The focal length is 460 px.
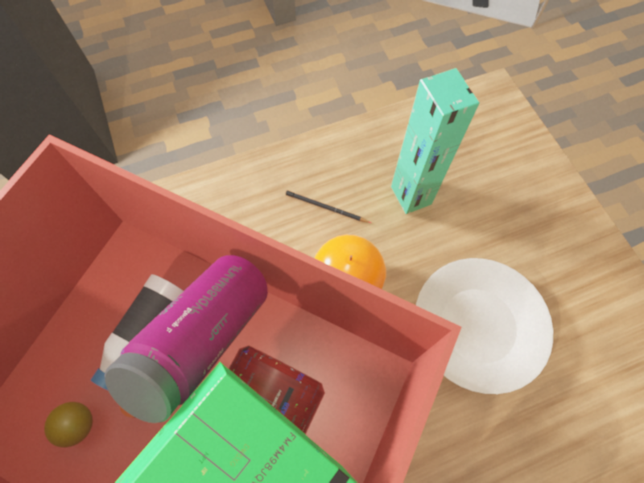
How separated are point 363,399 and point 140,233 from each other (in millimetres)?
330

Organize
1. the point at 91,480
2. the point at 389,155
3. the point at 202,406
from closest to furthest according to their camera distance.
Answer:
1. the point at 202,406
2. the point at 91,480
3. the point at 389,155

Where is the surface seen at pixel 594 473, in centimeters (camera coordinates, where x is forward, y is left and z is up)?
(46.7, -27.6, -23.5)

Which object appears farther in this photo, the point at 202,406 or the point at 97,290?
the point at 97,290

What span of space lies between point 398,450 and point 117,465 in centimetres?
29.8

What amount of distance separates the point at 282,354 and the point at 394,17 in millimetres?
1834

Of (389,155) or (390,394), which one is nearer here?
(390,394)

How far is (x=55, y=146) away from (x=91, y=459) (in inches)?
12.30

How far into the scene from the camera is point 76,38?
1.907 m

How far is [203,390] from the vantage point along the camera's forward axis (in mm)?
316

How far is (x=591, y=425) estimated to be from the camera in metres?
0.484

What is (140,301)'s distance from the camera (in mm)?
487

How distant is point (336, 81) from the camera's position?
181.8 cm

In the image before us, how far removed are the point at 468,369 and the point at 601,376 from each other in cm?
14.9

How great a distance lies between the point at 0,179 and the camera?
1644 mm

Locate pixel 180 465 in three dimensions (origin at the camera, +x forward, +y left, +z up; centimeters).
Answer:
(28.9, 8.9, -14.1)

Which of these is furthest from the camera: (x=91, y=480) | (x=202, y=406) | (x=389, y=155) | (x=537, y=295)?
(x=389, y=155)

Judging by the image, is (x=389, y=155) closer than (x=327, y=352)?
No

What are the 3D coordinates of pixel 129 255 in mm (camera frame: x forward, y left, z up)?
(556, 233, -17)

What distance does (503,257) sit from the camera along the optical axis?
1.832ft

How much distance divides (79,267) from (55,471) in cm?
21.3

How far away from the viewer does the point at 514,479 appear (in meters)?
0.465

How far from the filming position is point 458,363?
500 millimetres
